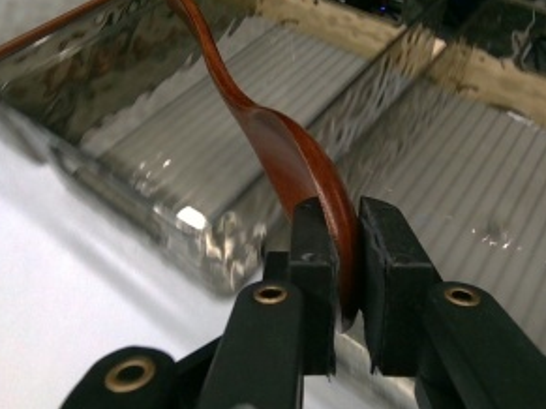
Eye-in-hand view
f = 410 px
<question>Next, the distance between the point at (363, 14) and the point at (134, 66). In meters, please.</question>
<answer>0.191</answer>
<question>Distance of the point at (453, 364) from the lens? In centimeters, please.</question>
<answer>5.8</answer>
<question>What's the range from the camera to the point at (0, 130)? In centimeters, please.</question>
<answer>28.8</answer>
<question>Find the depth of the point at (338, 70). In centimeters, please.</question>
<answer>34.3</answer>
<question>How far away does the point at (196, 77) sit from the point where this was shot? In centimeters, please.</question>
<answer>34.4</answer>
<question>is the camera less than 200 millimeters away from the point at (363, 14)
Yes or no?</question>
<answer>no</answer>
